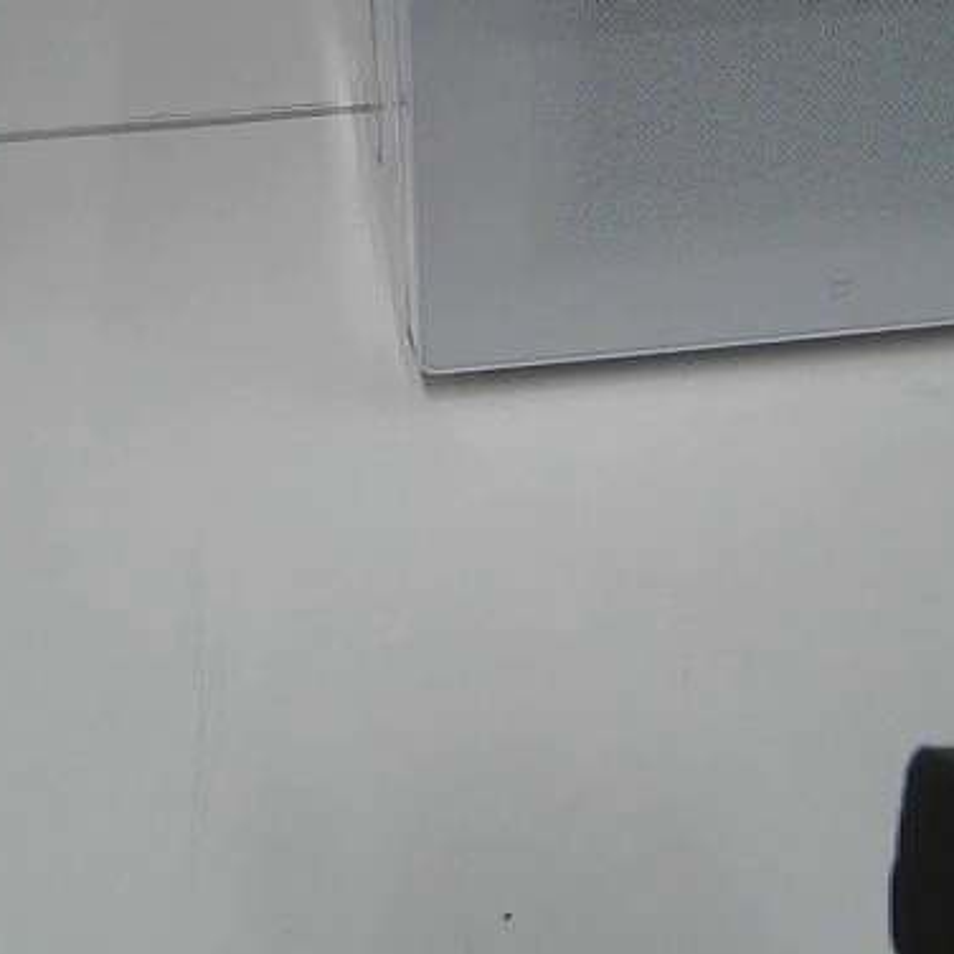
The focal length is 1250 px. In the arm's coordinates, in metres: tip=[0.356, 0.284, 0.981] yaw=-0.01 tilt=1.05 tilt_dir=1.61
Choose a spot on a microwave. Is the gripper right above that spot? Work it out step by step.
Microwave: at (612, 176)
Where the gripper would land: below the picture
Error right in the picture ≈ 0.068 m
Error up in the picture ≈ 0.347 m
Picture right, in the arm's axes = (cos(yaw), sin(yaw)) = (cos(-0.01), sin(-0.01)) = (1.000, -0.010)
Picture up, in the arm's axes = (-sin(yaw), cos(yaw)) = (0.010, 1.000)
Move = error right × picture right + error up × picture up = 0.068 × (1.000, -0.010) + 0.347 × (0.010, 1.000) = (0.071, 0.346) m
Goal = tip + move = (0.356, 0.284) + (0.071, 0.346) = (0.427, 0.630) m
Length of the move = √(0.071² + 0.346²) = 0.353 m
Lined up (within 0.02 m)? 0.353 ≥ 0.02, so no
